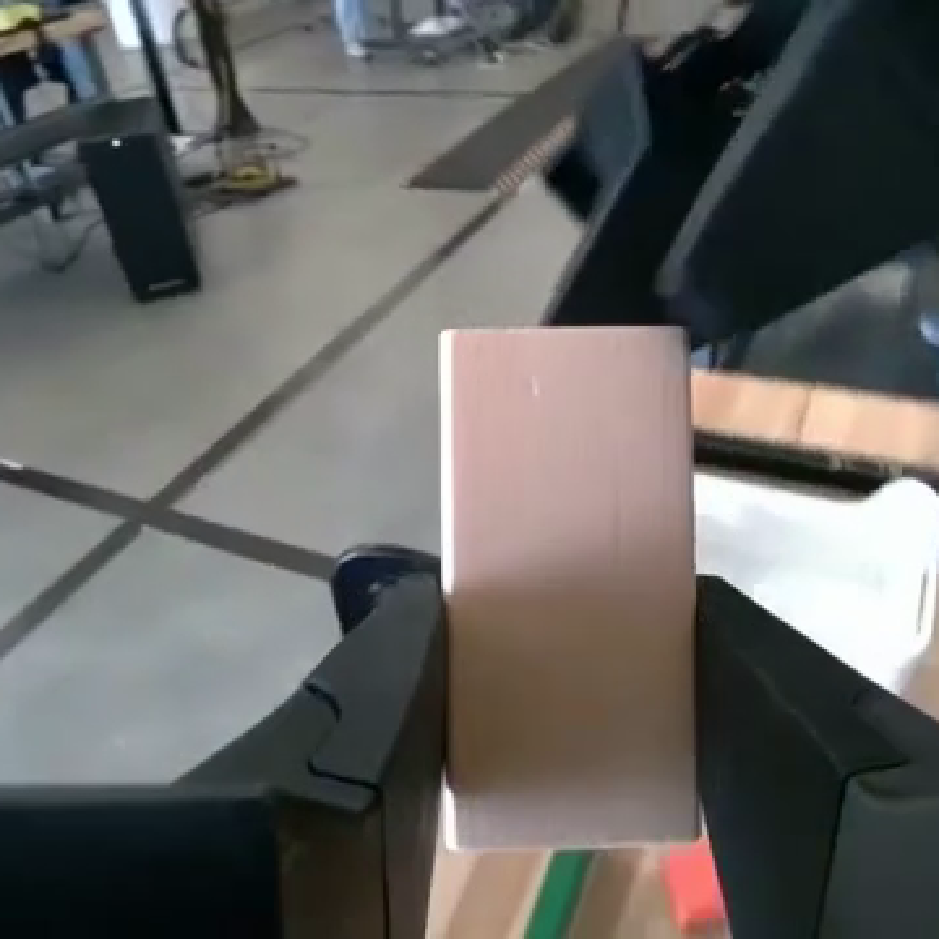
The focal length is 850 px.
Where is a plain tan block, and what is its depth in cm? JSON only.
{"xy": [567, 400], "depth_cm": 10.3}
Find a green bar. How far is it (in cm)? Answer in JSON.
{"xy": [567, 872], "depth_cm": 37.8}
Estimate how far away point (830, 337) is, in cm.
219.9
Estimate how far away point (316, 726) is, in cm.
6.8
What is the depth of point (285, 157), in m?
4.580
